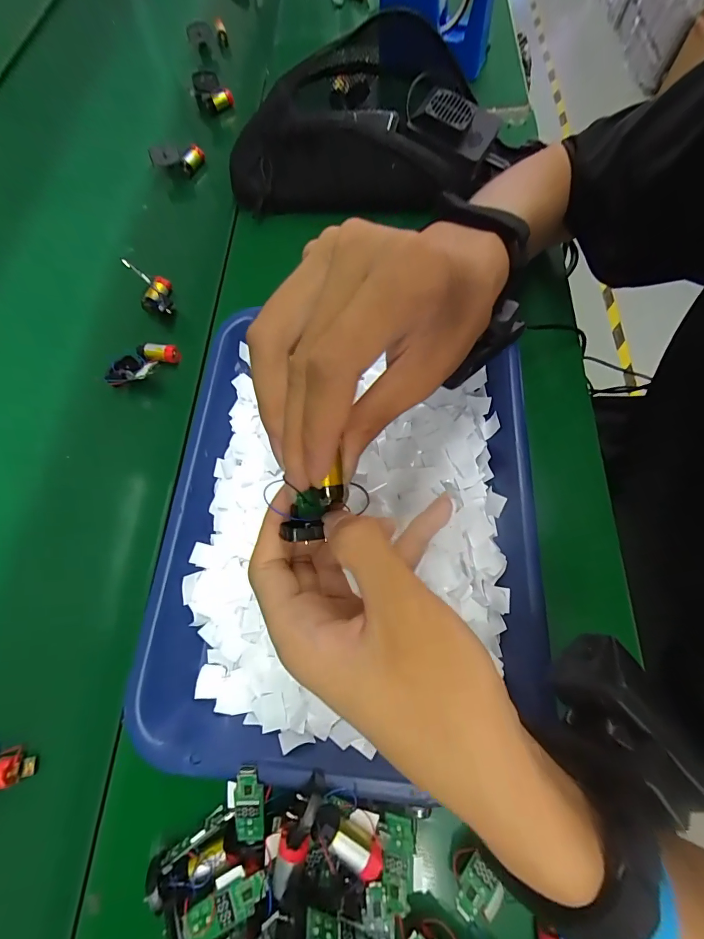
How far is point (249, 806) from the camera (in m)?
0.204
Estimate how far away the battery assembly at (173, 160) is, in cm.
45.1
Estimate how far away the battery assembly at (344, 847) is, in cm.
19.0
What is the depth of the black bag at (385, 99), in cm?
40.5
